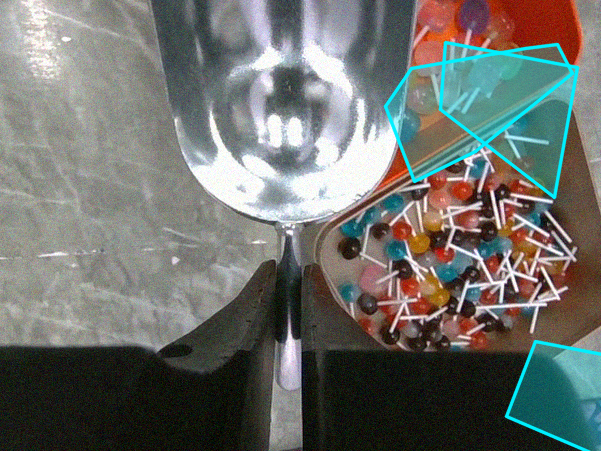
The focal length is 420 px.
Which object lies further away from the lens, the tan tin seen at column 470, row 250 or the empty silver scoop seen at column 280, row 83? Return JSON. {"answer": "tan tin"}
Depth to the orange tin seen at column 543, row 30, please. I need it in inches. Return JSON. {"answer_in": 10.2}
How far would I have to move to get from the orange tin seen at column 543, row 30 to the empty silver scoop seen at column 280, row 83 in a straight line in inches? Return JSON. {"answer_in": 9.3}
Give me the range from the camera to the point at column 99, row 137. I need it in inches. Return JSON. {"answer_in": 9.8}
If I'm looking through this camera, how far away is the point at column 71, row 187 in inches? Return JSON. {"answer_in": 10.0}
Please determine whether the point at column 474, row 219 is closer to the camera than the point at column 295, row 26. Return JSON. {"answer": false}
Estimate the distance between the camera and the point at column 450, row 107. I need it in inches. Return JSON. {"answer_in": 11.1}
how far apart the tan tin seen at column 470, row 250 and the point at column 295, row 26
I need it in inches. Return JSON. {"answer_in": 10.3}
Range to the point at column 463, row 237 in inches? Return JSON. {"answer_in": 12.3}
